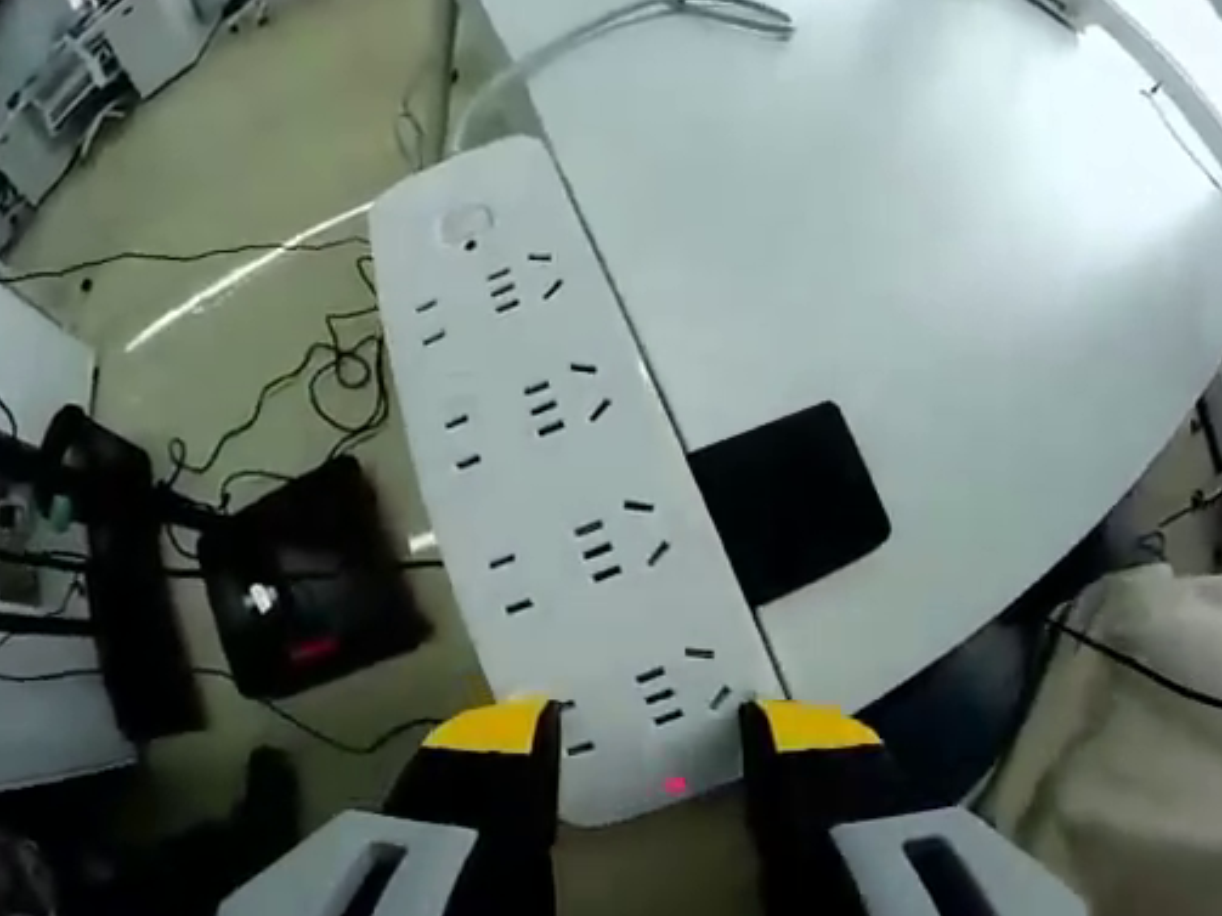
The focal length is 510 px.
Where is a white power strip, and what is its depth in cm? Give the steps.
Location: (598, 598)
Edge pixels: (437, 534), (675, 434)
Size in the image = √((675 - 437)² + (534 - 434)²) = 258 px
Physical size ≈ 7.1 cm
Distance = focal length × physical size / size in the image = 510 × 7.1 / 258 = 14.0 cm
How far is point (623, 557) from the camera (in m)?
0.131
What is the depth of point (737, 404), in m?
0.159
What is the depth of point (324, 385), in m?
0.900
